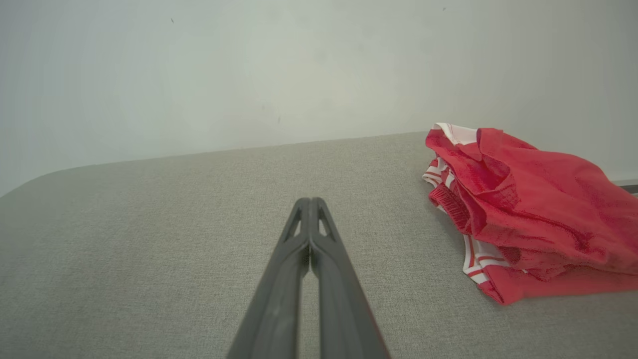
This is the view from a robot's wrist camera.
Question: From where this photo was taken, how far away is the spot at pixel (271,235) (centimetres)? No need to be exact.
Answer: 26 centimetres.

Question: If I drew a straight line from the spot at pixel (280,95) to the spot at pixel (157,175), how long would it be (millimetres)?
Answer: 300 millimetres.

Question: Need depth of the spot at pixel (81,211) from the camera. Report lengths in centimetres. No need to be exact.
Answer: 34 centimetres.

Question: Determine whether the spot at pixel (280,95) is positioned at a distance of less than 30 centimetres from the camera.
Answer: No.

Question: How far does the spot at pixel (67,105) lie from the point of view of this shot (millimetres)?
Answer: 575 millimetres.

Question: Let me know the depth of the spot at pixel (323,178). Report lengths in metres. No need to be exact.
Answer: 0.34 metres.

